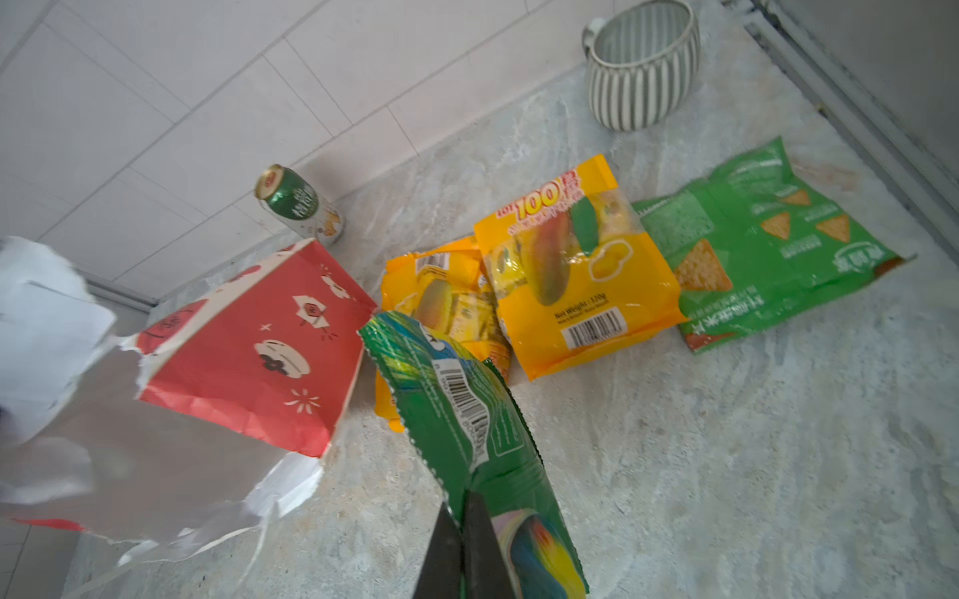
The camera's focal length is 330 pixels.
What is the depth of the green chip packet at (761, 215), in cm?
25.8
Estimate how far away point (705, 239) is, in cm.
26.9
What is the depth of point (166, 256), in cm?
67.9
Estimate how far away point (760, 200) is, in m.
0.253
